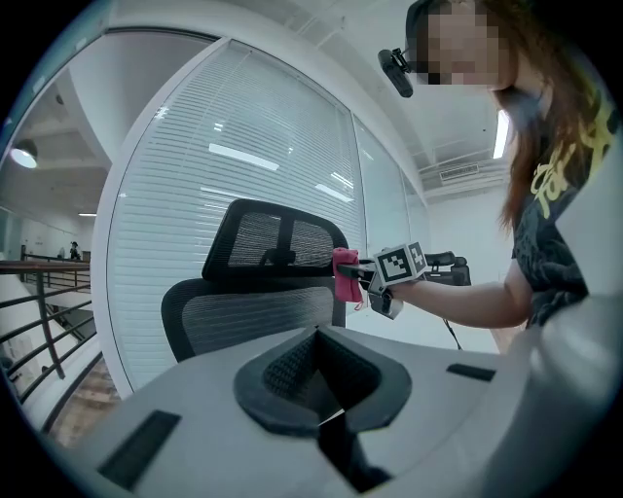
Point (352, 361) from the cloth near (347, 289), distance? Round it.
about 12 inches
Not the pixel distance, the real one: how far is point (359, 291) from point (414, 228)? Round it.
about 75 inches
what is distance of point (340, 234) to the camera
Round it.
about 16 inches
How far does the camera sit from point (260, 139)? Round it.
about 19 inches
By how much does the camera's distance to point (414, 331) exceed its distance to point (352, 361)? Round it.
about 15 inches
